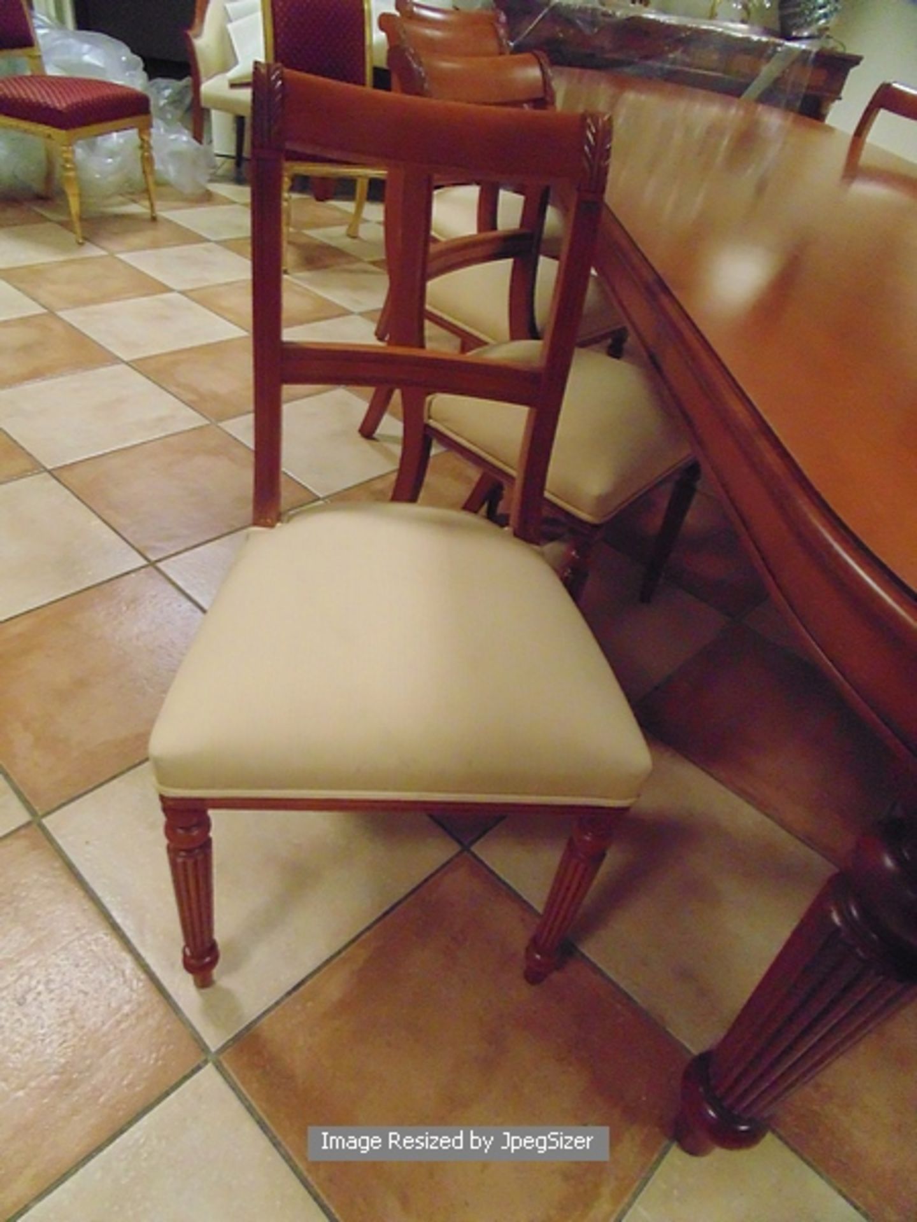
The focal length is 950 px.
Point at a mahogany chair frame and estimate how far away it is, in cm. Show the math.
Location: (411, 372)
Edges: (206, 980), (433, 107)
Size in the image = √((433 - 206)² + (980 - 107)²) = 902 px
Real size ≈ 98.4 cm
Distance from the camera = focal length · real size / size in the image = 950 · 98.4 / 902 = 103.6 cm
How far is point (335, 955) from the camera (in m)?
1.189
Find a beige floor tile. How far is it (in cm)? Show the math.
Location: (253, 887)
Edges: (81, 872), (447, 858)
Size in the image = √((447 - 81)² + (872 - 858)²) = 366 px
Real size ≈ 48.5 cm
Distance from the camera = focal length · real size / size in the image = 950 · 48.5 / 366 = 125.9 cm
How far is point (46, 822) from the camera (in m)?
1.279
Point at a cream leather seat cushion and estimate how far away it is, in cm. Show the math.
Location: (397, 672)
Edges: (183, 661), (620, 690)
Size in the image = √((620 - 183)² + (690 - 661)²) = 438 px
Real size ≈ 43.3 cm
Distance from the camera = focal length · real size / size in the image = 950 · 43.3 / 438 = 93.9 cm
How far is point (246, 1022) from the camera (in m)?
1.112
